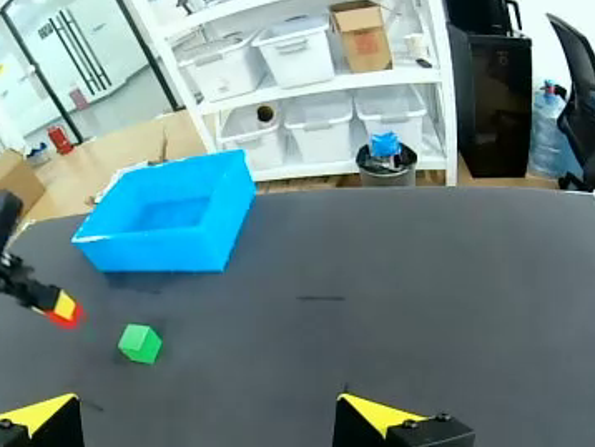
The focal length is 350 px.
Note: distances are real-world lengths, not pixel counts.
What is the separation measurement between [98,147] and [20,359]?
3.561 m

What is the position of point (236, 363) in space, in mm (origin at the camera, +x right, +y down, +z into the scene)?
(-54, 129, 305)

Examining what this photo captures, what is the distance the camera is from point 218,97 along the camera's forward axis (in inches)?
57.35

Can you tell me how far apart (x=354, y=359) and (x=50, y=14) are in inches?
171.43

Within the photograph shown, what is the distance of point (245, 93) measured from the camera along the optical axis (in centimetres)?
142.6

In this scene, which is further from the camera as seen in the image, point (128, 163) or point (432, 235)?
point (128, 163)

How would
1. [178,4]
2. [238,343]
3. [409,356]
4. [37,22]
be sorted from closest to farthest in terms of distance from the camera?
[409,356], [238,343], [178,4], [37,22]

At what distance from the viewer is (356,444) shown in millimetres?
87

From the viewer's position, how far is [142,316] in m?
0.376

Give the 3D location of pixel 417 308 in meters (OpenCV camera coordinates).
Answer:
(0.115, 0.074, 0.309)

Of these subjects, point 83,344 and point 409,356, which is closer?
point 409,356

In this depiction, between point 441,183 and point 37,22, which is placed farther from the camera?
point 37,22

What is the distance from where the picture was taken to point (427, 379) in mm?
253

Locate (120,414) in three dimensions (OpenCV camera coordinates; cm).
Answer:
(-17.0, 18.8, 27.7)

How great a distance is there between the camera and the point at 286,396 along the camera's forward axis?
26.9cm

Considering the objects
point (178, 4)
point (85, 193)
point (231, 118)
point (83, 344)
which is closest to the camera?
point (83, 344)

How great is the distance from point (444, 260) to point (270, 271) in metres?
0.191

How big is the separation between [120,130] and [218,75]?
2.672 meters

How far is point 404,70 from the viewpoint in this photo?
1.242 m

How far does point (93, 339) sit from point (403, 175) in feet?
3.975

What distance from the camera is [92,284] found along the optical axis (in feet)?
1.453

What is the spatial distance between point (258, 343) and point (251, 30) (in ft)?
5.314

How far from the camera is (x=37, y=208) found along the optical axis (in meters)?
2.617
